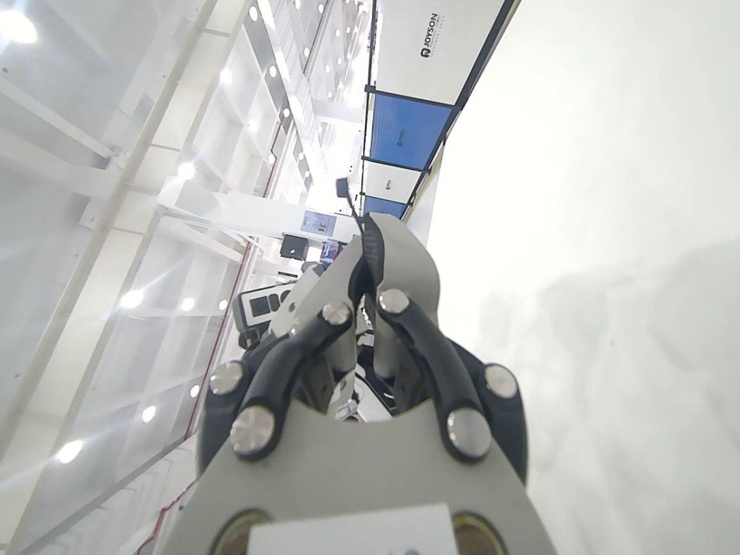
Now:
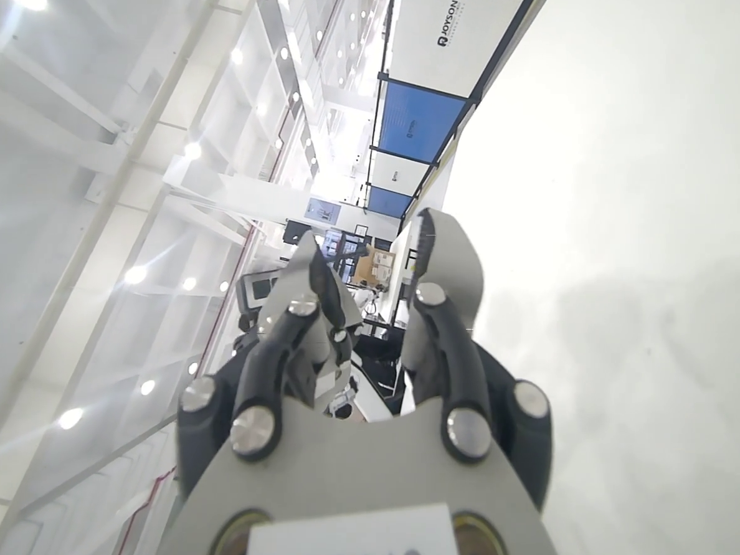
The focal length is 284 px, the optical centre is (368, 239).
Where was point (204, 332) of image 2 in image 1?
[205, 353]
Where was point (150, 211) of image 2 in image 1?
[145, 233]
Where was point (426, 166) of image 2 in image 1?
[418, 173]
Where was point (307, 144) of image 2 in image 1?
[300, 158]
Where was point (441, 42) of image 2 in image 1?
[424, 53]
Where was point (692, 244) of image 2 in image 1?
[657, 235]
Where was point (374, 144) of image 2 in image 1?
[365, 154]
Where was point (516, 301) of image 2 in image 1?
[504, 301]
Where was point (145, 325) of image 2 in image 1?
[144, 349]
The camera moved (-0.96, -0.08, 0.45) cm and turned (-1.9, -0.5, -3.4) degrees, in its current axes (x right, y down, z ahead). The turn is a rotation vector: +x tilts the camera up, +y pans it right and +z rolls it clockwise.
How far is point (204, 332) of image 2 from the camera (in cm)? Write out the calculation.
Same point in image 1: (205, 353)
Lens distortion: small
Corrected for the turn = (205, 353) rotated by (1.9, 0.5, 3.4) degrees = (204, 332)
Shift in x = 204 - 204 = 0 px, too small to triangulate
Depth ≈ 731.8 cm
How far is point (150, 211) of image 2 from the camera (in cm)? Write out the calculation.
Same point in image 1: (145, 233)
Lens distortion: small
Corrected for the turn = (145, 233) rotated by (1.9, 0.5, 3.4) degrees = (150, 211)
Shift in x = 150 - 150 = 0 px, too small to triangulate
Depth ≈ 467.0 cm
